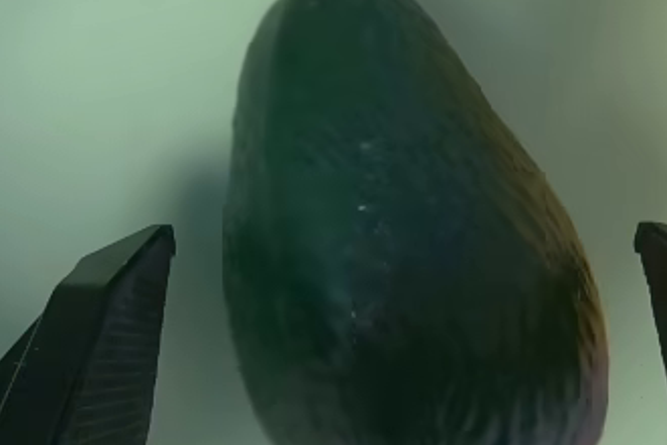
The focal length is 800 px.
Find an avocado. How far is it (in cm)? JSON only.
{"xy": [413, 296], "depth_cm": 10.8}
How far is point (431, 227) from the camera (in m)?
0.110
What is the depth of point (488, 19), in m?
0.162
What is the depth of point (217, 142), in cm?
15.0
